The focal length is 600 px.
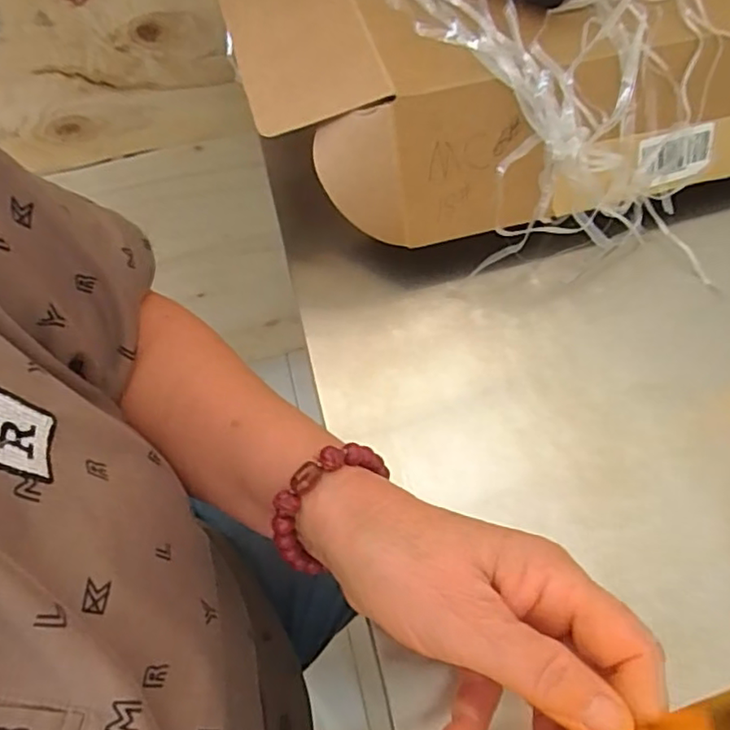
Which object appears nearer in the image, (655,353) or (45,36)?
(655,353)

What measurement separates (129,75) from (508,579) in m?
0.583

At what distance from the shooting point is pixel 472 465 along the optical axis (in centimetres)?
32.1

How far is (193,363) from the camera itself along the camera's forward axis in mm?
308

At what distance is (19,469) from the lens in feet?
0.653

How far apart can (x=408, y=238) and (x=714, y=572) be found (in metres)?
0.237

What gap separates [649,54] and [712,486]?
23.5cm

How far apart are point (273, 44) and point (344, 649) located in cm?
90.6

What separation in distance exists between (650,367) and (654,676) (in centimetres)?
19.6

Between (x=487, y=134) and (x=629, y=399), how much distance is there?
170 millimetres

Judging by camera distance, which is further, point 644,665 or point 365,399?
point 365,399

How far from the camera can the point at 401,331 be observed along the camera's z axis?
1.192 ft

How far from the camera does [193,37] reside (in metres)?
0.566

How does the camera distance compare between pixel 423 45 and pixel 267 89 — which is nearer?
pixel 423 45

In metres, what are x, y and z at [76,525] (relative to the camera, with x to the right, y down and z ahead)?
(-0.104, 0.058, 0.214)

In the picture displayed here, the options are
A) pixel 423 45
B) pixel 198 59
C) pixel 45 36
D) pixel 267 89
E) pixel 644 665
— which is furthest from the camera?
pixel 198 59

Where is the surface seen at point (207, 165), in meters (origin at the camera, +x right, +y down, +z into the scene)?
(-0.184, -0.232, 0.709)

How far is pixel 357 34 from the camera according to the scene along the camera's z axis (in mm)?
352

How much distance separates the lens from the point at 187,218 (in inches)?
30.86

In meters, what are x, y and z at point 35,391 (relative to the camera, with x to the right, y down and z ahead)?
(-0.120, 0.010, 0.218)

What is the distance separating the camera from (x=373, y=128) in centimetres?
33.7

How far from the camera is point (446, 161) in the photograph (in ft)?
1.129

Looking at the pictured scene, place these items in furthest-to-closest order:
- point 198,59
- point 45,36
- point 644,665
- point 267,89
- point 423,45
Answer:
1. point 198,59
2. point 45,36
3. point 267,89
4. point 423,45
5. point 644,665
